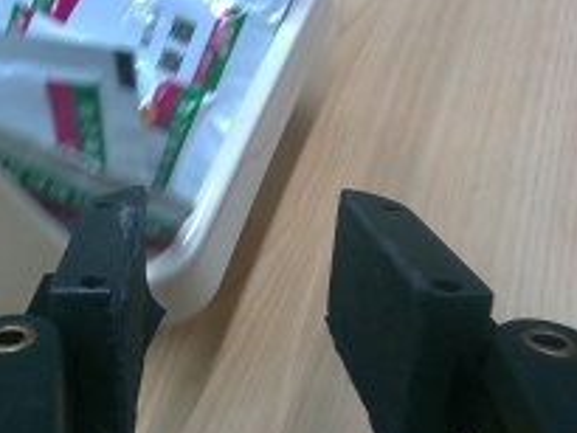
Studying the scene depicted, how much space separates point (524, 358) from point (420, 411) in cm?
1.6

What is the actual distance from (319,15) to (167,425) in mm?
128

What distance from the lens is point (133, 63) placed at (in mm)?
133

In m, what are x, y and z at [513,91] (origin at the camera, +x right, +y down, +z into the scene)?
(0.073, -0.041, 0.218)

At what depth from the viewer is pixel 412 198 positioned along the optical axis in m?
0.20

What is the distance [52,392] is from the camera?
0.190ft

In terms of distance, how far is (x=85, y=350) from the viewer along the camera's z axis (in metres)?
0.07

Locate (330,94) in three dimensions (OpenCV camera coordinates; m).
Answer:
(0.015, -0.047, 0.240)

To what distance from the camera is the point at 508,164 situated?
200mm

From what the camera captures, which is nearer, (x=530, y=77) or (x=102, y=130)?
(x=102, y=130)

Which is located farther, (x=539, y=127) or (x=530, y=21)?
(x=530, y=21)

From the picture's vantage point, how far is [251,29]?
173 millimetres

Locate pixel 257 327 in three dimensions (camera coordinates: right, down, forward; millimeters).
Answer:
(-10, 33, 183)

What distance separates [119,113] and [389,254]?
0.257 ft

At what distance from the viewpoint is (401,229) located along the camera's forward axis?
9.2 centimetres

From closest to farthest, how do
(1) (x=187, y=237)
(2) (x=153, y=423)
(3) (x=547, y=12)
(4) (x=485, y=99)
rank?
(1) (x=187, y=237), (2) (x=153, y=423), (4) (x=485, y=99), (3) (x=547, y=12)

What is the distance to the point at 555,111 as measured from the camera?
208 millimetres

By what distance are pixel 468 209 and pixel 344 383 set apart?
66 millimetres

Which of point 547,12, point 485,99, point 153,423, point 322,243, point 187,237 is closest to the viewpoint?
point 187,237

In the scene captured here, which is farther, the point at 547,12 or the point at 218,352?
the point at 547,12

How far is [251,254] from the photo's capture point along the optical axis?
0.657 feet

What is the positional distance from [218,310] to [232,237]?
0.154ft

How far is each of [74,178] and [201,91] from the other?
0.200ft
